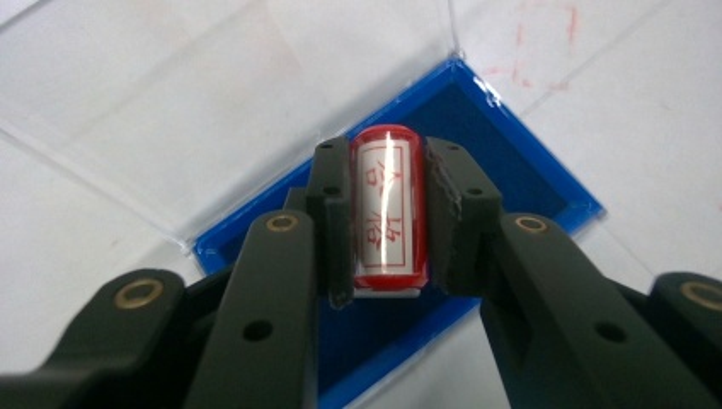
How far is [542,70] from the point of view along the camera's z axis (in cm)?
16.3

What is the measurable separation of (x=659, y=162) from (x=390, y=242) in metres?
0.129

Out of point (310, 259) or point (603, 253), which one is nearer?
point (310, 259)

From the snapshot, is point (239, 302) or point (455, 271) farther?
point (455, 271)

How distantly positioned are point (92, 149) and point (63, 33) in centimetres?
7.3

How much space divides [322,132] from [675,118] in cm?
14.8

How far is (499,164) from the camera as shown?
14.0 cm

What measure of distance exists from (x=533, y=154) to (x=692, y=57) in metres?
0.090

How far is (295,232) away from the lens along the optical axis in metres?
0.077

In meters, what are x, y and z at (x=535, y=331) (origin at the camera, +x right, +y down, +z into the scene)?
(0.029, 0.021, 0.062)

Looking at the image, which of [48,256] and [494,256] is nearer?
[494,256]

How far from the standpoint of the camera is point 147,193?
6.68 inches

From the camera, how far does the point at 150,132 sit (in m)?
0.177

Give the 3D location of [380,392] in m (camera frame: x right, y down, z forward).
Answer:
(0.007, 0.071, 0.139)

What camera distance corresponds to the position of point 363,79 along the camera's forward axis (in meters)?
0.171

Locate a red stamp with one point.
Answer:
(389, 208)

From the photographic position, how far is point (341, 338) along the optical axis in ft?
0.437

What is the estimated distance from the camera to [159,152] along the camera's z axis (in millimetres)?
174
